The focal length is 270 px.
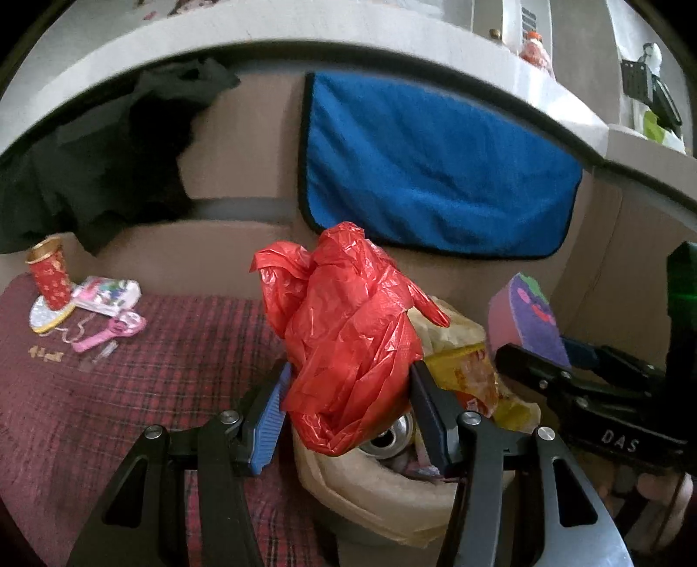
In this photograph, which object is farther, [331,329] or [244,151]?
[244,151]

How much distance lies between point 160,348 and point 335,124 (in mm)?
270

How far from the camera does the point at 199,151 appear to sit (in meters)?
0.205

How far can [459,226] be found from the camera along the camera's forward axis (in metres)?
0.258

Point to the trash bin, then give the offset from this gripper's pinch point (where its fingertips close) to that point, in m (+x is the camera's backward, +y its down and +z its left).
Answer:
(370,493), offset (-0.016, 0.102, -0.015)

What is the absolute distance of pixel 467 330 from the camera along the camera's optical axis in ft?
0.888

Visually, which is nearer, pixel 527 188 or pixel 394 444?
pixel 394 444

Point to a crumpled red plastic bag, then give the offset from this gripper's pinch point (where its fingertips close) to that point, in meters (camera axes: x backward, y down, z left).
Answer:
(349, 332), offset (0.029, -0.020, 0.000)

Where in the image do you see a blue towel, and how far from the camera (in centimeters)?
[436,170], 23.0 centimeters

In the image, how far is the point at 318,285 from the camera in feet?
0.367

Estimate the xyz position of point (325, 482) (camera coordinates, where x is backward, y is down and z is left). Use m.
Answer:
(-0.169, 0.144, 0.018)

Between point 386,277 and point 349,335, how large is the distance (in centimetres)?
3.4

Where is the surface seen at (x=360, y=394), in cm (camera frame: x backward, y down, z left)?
(-9.8, 3.8, -0.4)

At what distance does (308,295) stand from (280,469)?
0.167 metres

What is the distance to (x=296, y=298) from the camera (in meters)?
0.125

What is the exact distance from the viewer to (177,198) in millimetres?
218

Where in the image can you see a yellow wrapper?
[471, 371]

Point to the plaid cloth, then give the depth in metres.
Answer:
(131, 393), 0.166 metres

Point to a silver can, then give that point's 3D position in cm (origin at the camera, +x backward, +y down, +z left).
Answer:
(392, 436), at (-17.5, 10.5, -3.2)

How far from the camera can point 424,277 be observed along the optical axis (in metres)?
0.306

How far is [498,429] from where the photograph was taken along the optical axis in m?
0.066

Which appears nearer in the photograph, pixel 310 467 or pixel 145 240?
pixel 310 467

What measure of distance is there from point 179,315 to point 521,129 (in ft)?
1.443
